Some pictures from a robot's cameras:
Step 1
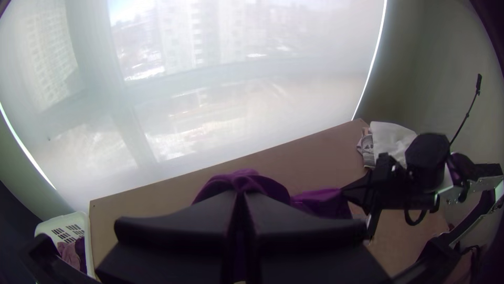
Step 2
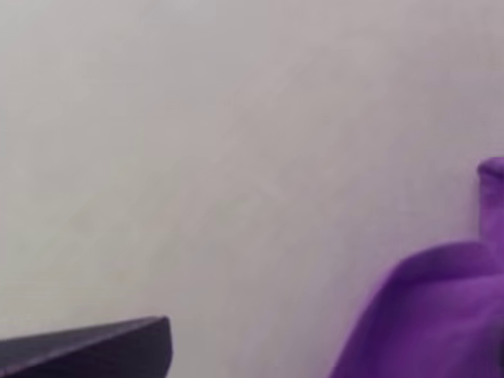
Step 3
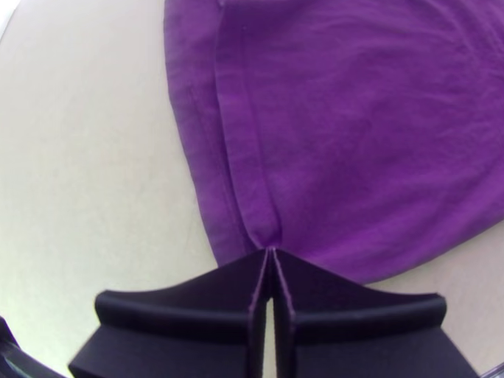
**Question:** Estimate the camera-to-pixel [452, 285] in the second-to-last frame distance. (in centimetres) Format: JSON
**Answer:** {"value_cm": 15.5}

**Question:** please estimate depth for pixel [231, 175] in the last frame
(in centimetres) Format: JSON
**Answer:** {"value_cm": 12.4}

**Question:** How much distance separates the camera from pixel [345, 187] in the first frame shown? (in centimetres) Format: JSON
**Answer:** {"value_cm": 29.8}

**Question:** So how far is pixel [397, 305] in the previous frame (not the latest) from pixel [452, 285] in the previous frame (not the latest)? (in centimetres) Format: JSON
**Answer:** {"value_cm": 1.8}

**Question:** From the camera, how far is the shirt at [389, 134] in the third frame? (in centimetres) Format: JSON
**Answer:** {"value_cm": 12.4}

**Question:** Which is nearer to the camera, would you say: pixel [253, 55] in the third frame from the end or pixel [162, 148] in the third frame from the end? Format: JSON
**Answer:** {"value": "pixel [253, 55] in the third frame from the end"}

